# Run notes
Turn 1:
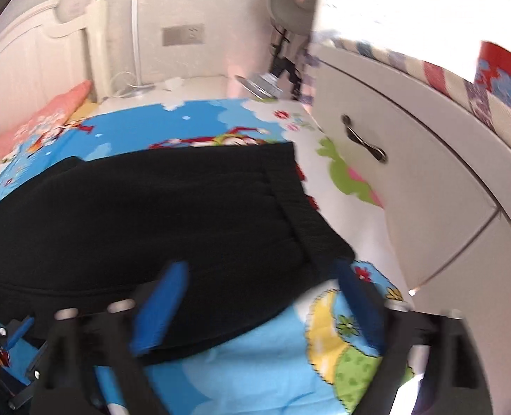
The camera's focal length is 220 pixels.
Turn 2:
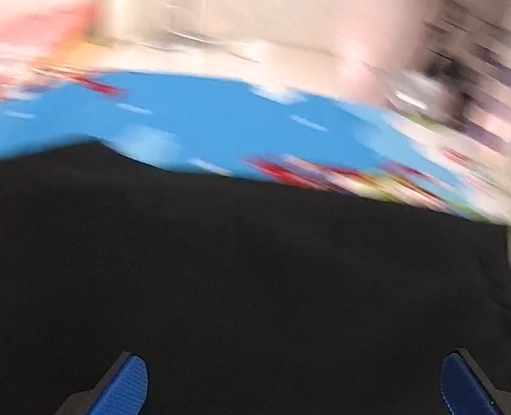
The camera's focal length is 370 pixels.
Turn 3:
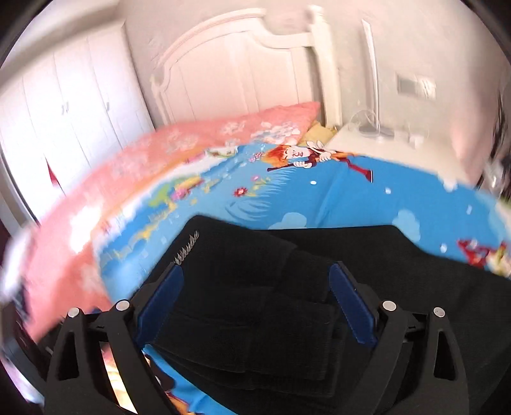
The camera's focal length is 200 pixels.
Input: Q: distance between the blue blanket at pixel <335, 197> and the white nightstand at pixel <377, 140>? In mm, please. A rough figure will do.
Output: 422
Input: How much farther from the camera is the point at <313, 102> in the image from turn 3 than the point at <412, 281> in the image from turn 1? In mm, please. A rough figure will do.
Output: 563
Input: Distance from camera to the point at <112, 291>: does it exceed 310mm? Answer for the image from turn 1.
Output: No
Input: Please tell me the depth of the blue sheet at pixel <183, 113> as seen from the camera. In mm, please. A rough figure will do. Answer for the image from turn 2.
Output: 417
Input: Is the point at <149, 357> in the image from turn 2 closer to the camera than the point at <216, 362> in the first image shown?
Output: No
